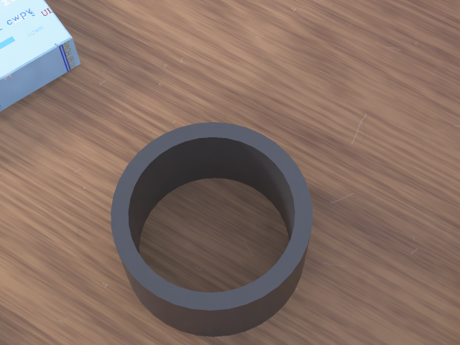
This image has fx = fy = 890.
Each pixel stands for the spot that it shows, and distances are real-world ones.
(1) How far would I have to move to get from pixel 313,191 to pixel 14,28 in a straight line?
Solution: Close to 0.180 metres.
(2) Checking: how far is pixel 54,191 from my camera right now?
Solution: 0.461 metres or so.
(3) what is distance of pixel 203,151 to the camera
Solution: Maybe 0.432 metres.
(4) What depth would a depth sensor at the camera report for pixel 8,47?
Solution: 0.464 metres or so.
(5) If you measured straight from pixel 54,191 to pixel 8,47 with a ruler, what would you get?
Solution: Roughly 0.079 metres.
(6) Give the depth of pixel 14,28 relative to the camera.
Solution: Looks like 0.469 metres.
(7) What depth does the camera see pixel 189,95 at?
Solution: That's 0.483 metres.
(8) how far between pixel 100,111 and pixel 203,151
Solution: Approximately 0.077 metres.
